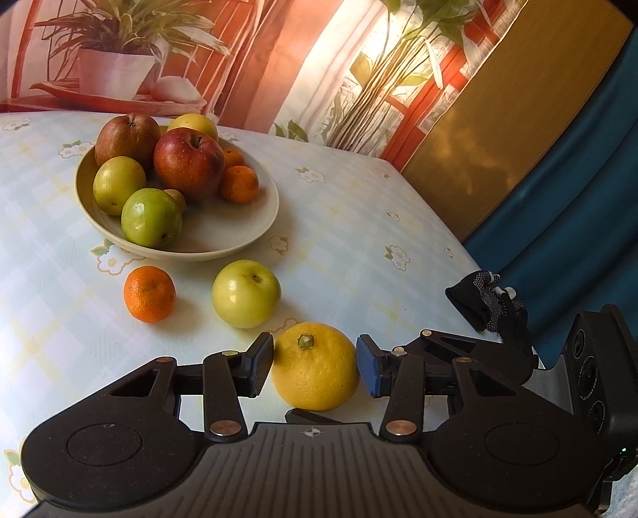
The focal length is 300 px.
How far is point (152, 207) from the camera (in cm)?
17.2
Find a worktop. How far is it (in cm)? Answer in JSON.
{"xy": [359, 238], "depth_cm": 34.9}
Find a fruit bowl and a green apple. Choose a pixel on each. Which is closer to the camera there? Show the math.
Fruit bowl: pixel (255, 223), depth ≈ 25.7 cm
Green apple: pixel (245, 292), depth ≈ 17.7 cm
Depths: 17.7 < 25.7
Closer to the camera: green apple
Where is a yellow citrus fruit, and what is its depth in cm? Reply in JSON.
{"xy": [315, 366], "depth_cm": 14.0}
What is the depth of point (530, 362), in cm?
15.5
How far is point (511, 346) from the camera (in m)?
0.173
